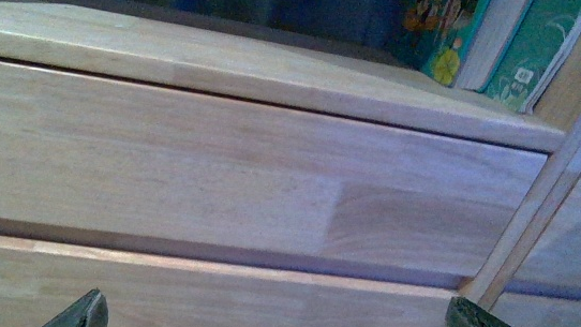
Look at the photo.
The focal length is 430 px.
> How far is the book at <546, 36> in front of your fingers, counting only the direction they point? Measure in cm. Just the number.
30.9
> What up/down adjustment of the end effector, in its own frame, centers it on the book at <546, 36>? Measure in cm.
up by 2.4
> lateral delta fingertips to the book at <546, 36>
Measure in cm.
right by 25.2
